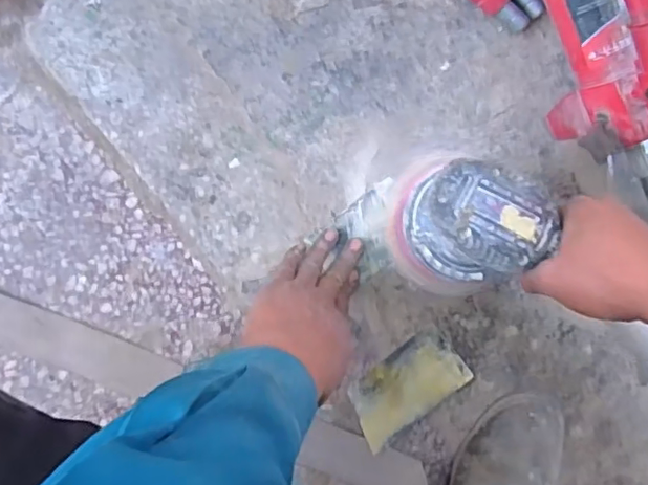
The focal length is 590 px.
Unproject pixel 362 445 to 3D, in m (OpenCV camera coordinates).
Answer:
(0.039, 0.204, 0.651)

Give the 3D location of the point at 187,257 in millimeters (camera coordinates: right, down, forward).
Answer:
(-138, 10, 598)

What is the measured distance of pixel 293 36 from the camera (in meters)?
0.58

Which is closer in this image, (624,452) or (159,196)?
(159,196)

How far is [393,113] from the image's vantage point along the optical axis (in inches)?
23.81

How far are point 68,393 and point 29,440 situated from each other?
31.9cm

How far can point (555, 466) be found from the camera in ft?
2.10

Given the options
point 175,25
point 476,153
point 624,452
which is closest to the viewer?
point 175,25

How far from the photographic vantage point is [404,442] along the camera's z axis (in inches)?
25.81

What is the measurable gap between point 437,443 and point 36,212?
1.561 ft

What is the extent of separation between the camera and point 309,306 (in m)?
0.50

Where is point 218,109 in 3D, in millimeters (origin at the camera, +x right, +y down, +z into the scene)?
(-107, -138, 579)

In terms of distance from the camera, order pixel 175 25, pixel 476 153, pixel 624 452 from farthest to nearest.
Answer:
pixel 624 452
pixel 476 153
pixel 175 25

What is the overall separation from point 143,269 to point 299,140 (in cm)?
20.2

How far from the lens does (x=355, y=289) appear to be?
0.62 metres

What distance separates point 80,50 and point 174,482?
45.2 cm

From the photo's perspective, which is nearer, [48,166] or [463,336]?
[48,166]

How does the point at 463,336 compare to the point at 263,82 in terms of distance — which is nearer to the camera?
the point at 263,82

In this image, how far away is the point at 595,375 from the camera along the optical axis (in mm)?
678

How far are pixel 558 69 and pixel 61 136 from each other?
0.53 meters

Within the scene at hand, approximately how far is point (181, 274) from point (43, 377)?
162mm

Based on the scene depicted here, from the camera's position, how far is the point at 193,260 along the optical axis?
0.60 metres

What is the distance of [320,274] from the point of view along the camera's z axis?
0.57 metres
